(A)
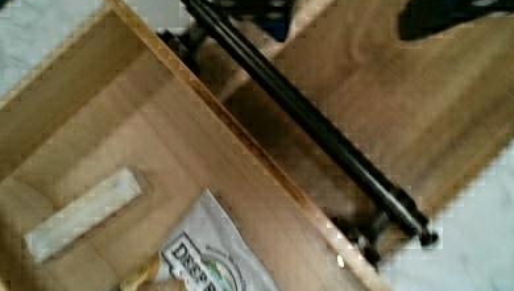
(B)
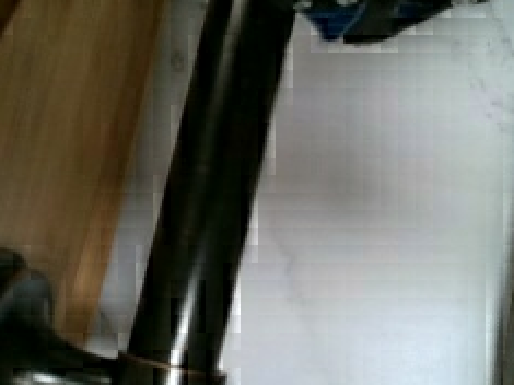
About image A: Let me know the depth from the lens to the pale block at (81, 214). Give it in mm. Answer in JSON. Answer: {"estimate_mm": 384}
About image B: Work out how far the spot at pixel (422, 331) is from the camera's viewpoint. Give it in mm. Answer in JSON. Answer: {"estimate_mm": 226}
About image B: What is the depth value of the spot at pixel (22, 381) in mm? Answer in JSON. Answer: {"estimate_mm": 124}
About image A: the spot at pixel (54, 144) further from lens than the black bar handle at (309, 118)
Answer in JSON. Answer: {"estimate": true}
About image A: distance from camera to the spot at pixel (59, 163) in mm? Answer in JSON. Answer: {"estimate_mm": 429}
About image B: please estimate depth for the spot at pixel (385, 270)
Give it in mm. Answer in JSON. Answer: {"estimate_mm": 230}
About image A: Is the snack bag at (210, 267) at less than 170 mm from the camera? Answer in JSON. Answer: {"estimate": false}
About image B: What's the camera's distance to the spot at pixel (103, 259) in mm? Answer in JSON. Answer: {"estimate_mm": 230}
